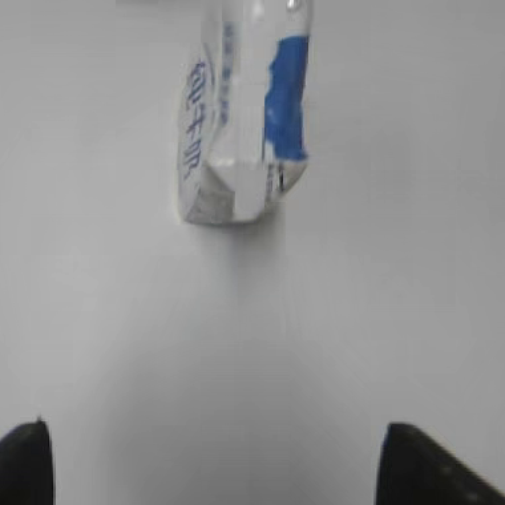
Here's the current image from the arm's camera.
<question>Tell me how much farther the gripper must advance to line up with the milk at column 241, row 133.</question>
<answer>4.4 inches</answer>
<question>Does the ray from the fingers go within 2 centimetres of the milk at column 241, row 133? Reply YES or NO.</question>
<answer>NO</answer>
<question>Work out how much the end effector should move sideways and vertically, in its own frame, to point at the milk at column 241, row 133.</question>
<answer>right: 0.3 inches and up: 2.0 inches</answer>
